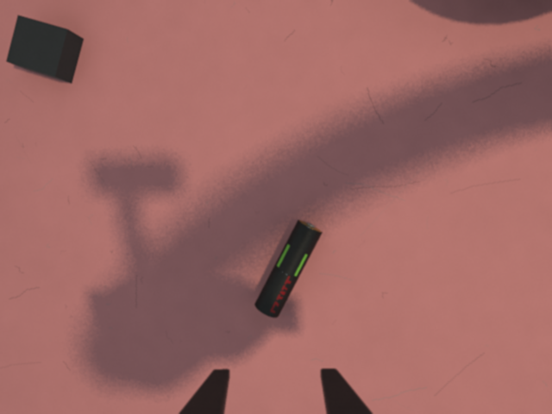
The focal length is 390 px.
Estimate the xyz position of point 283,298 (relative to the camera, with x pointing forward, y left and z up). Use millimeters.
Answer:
(253, -5, -60)

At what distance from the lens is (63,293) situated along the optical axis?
0.980ft

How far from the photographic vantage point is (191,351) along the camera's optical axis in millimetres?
282

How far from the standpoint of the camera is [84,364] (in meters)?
0.30

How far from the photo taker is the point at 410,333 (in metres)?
0.26

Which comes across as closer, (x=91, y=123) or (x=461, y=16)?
(x=461, y=16)

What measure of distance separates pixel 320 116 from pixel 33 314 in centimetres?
26.8

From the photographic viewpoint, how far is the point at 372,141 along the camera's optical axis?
255 mm

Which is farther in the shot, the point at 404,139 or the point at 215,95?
the point at 215,95

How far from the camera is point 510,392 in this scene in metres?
0.24

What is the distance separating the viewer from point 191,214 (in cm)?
27.8

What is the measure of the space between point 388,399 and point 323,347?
0.178 ft

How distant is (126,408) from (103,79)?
0.25m

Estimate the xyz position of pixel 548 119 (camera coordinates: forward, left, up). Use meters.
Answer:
(0.237, -0.167, 0.054)

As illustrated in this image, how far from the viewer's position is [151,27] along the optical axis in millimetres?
280

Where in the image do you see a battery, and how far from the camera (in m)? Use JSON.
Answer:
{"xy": [287, 268], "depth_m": 0.249}

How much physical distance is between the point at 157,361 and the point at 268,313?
10.1cm

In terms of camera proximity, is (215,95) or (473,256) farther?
(215,95)

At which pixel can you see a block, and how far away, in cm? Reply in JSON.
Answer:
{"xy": [45, 48], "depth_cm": 27.6}
